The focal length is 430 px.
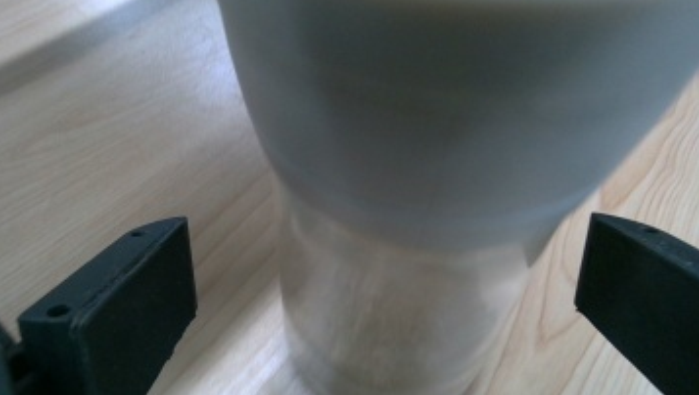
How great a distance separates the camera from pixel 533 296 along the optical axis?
153 millimetres

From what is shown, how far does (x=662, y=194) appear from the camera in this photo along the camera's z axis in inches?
7.20

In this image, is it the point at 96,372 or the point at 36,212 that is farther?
the point at 36,212

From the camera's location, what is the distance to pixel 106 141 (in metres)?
0.193

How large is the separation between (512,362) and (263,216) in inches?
4.11

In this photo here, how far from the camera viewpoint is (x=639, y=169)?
192mm

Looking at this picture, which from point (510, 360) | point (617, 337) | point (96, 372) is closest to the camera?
point (96, 372)

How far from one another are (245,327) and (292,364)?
0.82 inches

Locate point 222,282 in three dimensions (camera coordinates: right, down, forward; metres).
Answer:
(-0.047, 0.031, 0.154)

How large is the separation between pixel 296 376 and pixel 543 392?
79 millimetres

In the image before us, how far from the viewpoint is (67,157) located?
0.187 metres

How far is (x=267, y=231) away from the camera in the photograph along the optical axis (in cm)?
16.6

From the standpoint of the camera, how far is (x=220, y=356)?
137 mm

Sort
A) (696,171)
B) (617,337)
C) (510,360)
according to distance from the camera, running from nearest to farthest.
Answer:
1. (617,337)
2. (510,360)
3. (696,171)

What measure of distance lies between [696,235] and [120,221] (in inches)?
9.03

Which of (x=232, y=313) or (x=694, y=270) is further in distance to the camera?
(x=232, y=313)

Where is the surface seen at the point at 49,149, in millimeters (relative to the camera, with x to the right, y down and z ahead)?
(-136, -22, 189)

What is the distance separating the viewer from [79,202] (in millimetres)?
173

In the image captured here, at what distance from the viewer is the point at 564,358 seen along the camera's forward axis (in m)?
0.140

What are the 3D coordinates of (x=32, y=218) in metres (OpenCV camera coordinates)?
(-0.128, 0.008, 0.168)

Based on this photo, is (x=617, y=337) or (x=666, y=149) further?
(x=666, y=149)

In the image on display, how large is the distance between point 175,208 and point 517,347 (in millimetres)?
138
